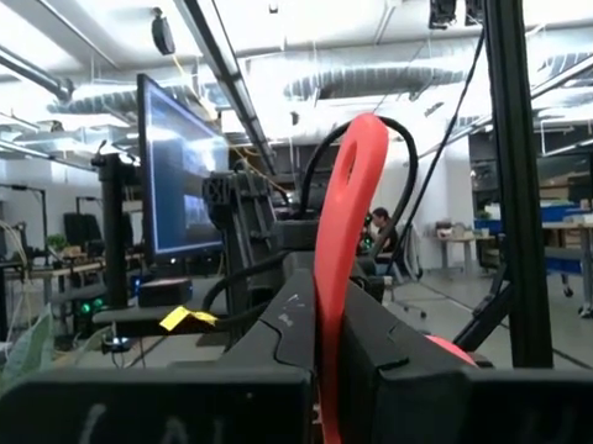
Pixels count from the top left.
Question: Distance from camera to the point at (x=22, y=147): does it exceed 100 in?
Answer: yes

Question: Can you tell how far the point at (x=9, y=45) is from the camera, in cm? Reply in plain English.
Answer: In camera coordinates, the point at (x=9, y=45) has a depth of 351 cm.

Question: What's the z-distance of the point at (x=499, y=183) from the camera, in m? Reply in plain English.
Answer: From the viewpoint of this photo, the point at (x=499, y=183) is 0.51 m away.

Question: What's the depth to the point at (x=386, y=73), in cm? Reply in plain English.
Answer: From where the picture was taken, the point at (x=386, y=73) is about 375 cm away.

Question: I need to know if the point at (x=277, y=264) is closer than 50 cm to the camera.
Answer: yes

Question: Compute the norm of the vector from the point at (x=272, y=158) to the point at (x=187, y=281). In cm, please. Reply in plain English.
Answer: A straight line from the point at (x=272, y=158) to the point at (x=187, y=281) would be 413 cm long.

